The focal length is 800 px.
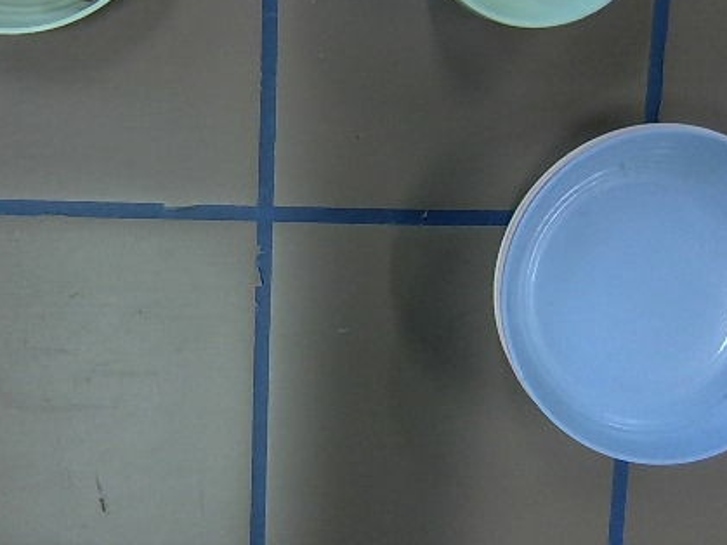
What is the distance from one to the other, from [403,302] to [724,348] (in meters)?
0.210

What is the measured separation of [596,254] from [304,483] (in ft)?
0.789

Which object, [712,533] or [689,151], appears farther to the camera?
[712,533]

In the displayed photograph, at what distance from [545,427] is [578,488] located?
49 millimetres

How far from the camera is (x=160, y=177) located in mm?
498

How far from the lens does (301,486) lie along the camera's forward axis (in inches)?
20.90

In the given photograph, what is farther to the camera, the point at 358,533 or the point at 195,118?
the point at 358,533

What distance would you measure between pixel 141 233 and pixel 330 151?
0.428ft

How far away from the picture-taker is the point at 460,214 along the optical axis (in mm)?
519

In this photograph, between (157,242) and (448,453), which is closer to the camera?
(157,242)

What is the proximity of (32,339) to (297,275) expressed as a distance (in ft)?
0.578

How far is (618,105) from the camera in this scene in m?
0.521

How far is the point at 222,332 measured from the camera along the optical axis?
51.3 centimetres

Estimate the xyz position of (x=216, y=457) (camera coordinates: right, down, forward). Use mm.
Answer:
(-97, 122, 523)

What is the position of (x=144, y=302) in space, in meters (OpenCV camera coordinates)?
(-0.140, 0.020, 0.506)

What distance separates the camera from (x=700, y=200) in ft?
1.720

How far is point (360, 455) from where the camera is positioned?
53.2 centimetres

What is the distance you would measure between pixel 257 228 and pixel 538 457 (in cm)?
24.1

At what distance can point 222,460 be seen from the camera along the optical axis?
52.3 centimetres

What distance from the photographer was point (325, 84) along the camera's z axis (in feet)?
1.643

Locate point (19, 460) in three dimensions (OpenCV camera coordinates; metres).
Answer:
(-0.226, 0.124, 0.510)
